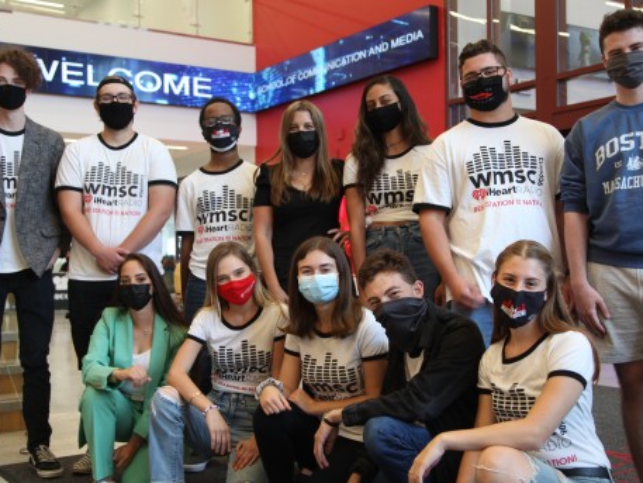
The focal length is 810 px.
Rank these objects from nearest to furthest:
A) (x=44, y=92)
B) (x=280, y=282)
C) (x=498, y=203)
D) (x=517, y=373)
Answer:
(x=517, y=373), (x=498, y=203), (x=280, y=282), (x=44, y=92)

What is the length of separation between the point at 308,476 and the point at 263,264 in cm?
91

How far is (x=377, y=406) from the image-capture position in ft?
7.89

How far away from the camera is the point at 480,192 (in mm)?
2695

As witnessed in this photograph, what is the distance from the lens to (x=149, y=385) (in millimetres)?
3274

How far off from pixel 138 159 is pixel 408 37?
22.1 feet

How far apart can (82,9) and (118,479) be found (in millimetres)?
9435

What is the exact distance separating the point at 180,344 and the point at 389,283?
4.10 ft

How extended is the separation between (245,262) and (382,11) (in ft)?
25.8

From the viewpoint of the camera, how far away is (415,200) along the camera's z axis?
2.79 meters

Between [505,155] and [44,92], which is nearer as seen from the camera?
[505,155]

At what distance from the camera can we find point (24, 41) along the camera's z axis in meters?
10.8

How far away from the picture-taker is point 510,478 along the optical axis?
1.93 metres

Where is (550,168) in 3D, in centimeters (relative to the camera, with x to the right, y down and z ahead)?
(78, -25, 274)

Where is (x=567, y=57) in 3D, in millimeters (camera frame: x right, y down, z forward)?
(2461, -1842, 8035)

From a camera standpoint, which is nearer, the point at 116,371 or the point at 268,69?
the point at 116,371

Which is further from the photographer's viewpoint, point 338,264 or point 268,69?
point 268,69

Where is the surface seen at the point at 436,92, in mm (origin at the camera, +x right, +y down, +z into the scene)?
(1353, -1749, 9446)

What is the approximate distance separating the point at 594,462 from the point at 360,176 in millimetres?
1420

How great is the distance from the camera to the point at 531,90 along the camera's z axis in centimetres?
838

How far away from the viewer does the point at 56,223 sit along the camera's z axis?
12.1ft

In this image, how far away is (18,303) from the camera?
11.8 ft

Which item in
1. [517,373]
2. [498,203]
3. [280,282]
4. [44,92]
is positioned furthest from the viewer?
[44,92]
